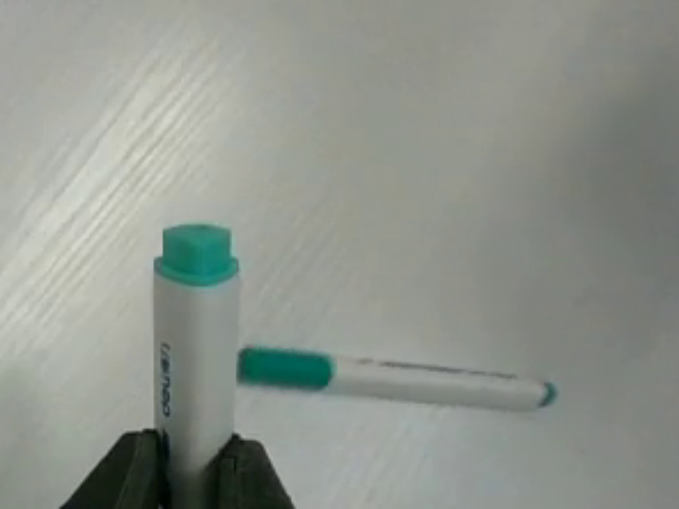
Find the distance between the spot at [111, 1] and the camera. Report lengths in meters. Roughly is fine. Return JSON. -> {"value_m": 0.30}
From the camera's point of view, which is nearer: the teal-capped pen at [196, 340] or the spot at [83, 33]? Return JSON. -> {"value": "teal-capped pen at [196, 340]"}
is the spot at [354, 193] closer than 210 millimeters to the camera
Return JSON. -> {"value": false}
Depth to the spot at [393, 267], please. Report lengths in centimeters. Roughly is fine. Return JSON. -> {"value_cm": 33}
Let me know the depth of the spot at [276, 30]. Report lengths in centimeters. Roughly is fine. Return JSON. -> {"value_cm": 32}
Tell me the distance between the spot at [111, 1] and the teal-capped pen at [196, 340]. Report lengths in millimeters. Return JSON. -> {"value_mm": 196}
